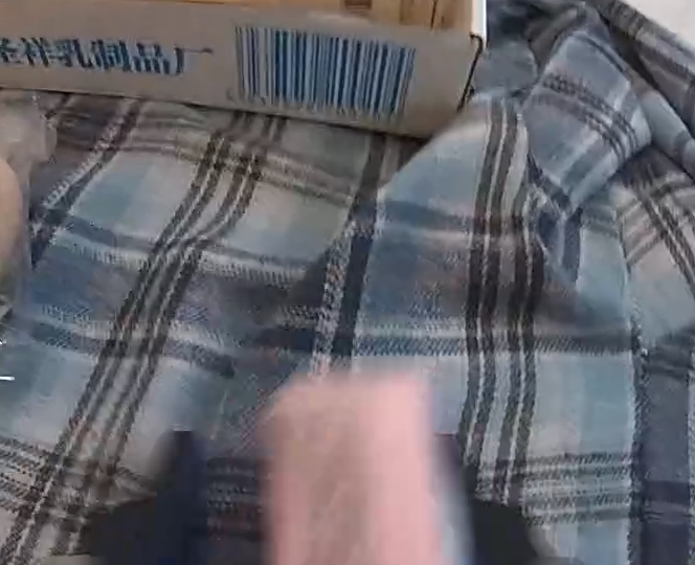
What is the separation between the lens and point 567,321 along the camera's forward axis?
5.78 inches

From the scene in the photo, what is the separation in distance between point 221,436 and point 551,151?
0.106 metres

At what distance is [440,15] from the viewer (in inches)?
7.38

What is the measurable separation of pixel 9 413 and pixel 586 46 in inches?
7.81

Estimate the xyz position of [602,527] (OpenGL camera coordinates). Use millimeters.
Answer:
(54, -51, -120)

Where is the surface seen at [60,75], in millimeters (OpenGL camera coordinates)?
(-89, 65, -180)

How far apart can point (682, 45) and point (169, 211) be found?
0.594 ft

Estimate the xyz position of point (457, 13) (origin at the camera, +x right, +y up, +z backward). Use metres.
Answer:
(0.033, 0.078, -0.173)

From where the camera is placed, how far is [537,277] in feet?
0.479

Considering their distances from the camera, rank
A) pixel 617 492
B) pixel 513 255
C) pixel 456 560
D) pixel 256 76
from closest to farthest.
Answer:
pixel 456 560, pixel 617 492, pixel 513 255, pixel 256 76

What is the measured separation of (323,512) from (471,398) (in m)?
0.060

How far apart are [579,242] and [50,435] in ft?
0.434

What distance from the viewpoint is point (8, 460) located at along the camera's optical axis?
0.392ft

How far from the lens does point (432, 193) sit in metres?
0.150

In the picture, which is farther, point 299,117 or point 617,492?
point 299,117

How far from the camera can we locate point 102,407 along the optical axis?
13.0 cm

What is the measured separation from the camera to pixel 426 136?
0.614 ft

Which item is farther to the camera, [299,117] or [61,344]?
[299,117]

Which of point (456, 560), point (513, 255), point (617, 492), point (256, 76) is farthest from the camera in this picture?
point (256, 76)

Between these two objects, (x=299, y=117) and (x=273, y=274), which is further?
(x=299, y=117)

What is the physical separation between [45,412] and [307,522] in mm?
75

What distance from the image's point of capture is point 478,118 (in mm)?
160

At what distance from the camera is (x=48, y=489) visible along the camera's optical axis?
4.62 inches
